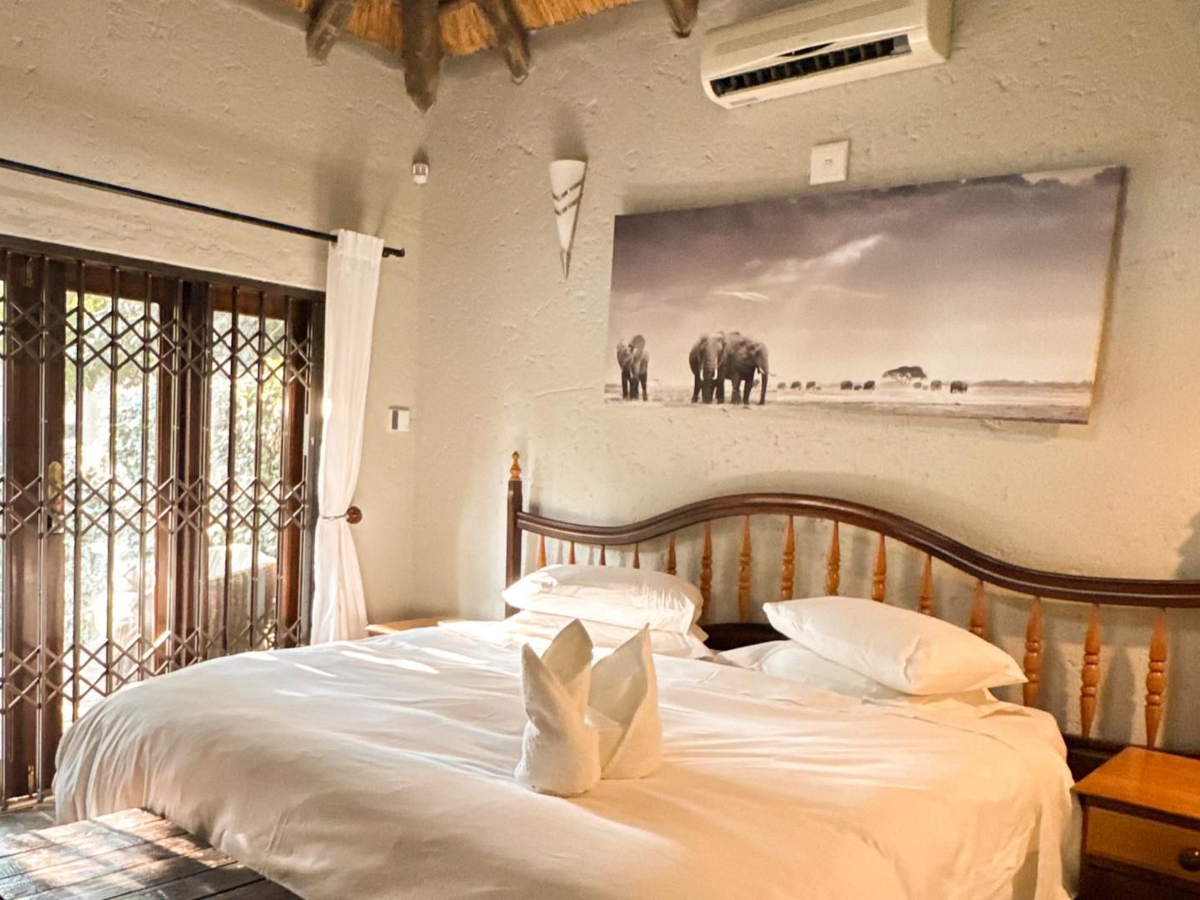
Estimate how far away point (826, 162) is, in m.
2.994
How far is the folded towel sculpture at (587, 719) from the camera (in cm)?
180.9
